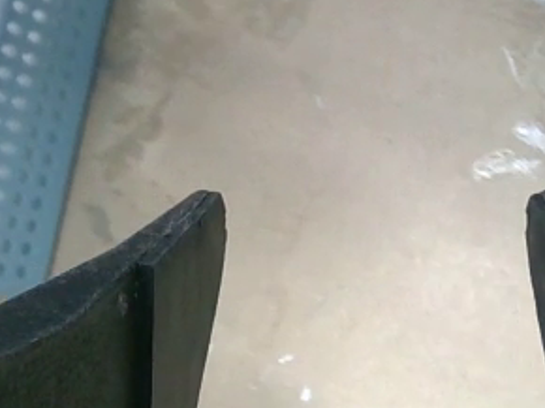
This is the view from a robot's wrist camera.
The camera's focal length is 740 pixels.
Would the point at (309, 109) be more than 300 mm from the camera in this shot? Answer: yep
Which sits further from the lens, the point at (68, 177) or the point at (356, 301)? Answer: point at (68, 177)
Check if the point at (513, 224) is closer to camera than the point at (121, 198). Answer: yep
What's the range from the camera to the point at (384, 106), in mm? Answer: 390
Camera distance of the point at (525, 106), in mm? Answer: 342
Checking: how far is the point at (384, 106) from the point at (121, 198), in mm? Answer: 198
